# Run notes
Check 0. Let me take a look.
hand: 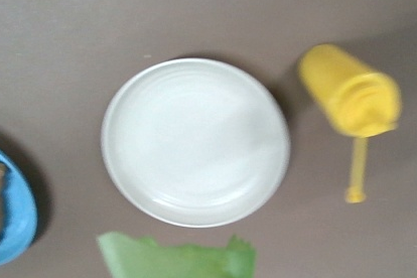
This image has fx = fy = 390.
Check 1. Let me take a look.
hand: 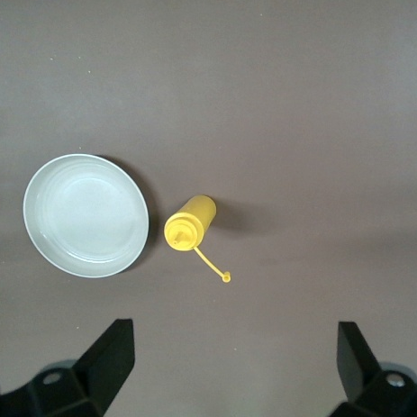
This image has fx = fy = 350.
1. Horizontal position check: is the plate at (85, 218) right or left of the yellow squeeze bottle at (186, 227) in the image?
Left
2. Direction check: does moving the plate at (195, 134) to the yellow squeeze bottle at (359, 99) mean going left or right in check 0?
Right
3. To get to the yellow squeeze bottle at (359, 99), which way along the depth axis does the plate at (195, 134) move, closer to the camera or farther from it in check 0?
Closer
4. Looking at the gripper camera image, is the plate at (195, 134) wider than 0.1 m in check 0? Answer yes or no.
Yes
